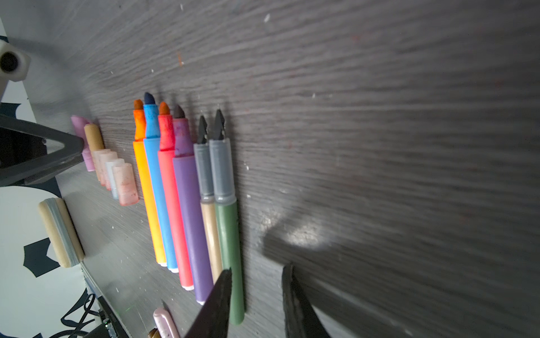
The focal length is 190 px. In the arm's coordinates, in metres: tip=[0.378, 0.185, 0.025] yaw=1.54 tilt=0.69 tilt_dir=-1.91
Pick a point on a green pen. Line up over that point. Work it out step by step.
Green pen: pixel (229, 234)
Where the gripper would land: (267, 268)
Error right in the image ≈ -0.018 m
Error up in the image ≈ 0.016 m
Image right, in the arm's axes = (cos(yaw), sin(yaw)) = (cos(1.54), sin(1.54)) = (0.031, 1.000)
Image up, in the arm's axes = (-sin(yaw), cos(yaw)) = (-1.000, 0.031)
Move = error right × image right + error up × image up = -0.018 × (0.031, 1.000) + 0.016 × (-1.000, 0.031) = (-0.017, -0.018) m
Goal = tip + move = (0.378, 0.185) + (-0.017, -0.018) = (0.361, 0.167) m
Length of the move = √((-0.017)² + (-0.018)²) = 0.025 m
Lined up to begin with (within 0.02 m)? 0.025 ≥ 0.02, so no
